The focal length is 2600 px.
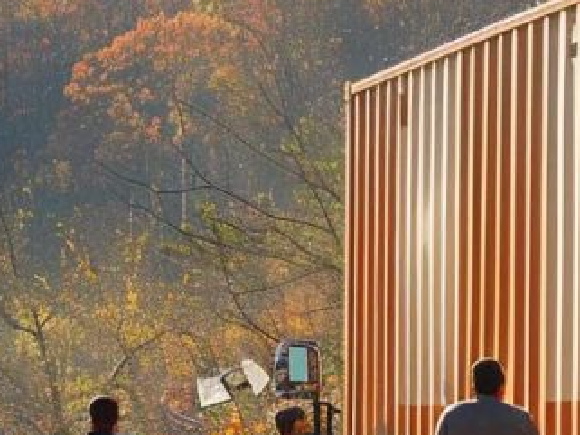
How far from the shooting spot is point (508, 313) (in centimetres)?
1605

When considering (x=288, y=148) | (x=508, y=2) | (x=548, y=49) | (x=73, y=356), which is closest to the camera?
(x=548, y=49)

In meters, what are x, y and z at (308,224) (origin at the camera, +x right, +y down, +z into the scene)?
(0.27, 0.11, 38.38)

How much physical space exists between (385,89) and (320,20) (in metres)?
49.8

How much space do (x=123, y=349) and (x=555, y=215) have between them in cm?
3447

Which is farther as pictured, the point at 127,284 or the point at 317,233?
the point at 127,284

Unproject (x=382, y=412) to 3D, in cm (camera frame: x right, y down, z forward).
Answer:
(68, 145, 1926)

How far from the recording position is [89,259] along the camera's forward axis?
56.7 m

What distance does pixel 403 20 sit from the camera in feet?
215

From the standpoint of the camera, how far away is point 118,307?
167 ft

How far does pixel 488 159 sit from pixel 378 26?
49.9m

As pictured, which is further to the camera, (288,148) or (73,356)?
(73,356)

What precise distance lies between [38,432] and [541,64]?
111 ft

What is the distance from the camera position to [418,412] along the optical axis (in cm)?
1824

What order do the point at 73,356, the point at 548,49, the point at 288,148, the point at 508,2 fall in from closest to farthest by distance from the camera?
the point at 548,49 < the point at 288,148 < the point at 73,356 < the point at 508,2

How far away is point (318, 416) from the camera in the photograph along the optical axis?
67.8 feet

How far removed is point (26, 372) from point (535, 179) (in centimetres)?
3626

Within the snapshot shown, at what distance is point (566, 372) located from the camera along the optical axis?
14815 mm

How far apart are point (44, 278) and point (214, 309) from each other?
6.89 meters

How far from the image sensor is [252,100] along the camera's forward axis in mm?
63837

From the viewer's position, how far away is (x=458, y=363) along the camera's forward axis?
17261mm

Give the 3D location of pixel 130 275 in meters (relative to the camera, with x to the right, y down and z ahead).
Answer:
(-3.25, 1.18, 53.19)

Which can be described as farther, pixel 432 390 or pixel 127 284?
pixel 127 284
